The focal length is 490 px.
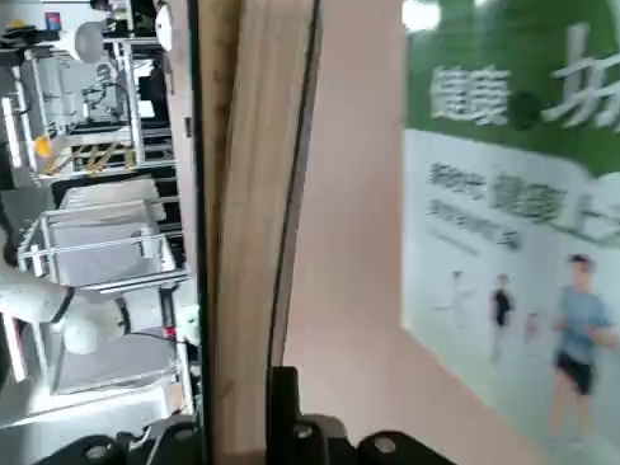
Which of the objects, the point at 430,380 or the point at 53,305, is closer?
the point at 430,380

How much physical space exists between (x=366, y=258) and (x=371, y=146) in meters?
0.10

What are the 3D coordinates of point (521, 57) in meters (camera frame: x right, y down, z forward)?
(0.083, -0.069, 0.195)

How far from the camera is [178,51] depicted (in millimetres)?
1377

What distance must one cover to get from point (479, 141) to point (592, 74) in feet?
0.21

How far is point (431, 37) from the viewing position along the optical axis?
0.805 feet

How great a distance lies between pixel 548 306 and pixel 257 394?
0.15 metres

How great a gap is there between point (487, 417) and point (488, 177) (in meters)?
0.14

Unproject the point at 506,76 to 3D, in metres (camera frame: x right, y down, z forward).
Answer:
(0.081, -0.065, 0.205)

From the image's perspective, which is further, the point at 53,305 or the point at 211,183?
the point at 53,305

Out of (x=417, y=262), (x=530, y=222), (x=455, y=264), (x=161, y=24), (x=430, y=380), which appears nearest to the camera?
(x=530, y=222)

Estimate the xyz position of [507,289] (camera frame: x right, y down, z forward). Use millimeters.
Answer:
(88, 25, 225)

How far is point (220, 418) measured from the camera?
99 millimetres

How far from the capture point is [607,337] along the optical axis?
181 mm

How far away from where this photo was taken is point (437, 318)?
0.921ft

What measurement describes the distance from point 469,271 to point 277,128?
189 mm

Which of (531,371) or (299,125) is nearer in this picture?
(299,125)

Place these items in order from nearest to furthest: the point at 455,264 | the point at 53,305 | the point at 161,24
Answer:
the point at 455,264 → the point at 53,305 → the point at 161,24

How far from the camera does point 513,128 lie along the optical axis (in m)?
0.21

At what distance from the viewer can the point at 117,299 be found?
129.0 centimetres

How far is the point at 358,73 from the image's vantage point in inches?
14.07

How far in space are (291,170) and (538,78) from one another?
0.14m

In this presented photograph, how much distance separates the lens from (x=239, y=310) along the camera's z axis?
3.65 inches
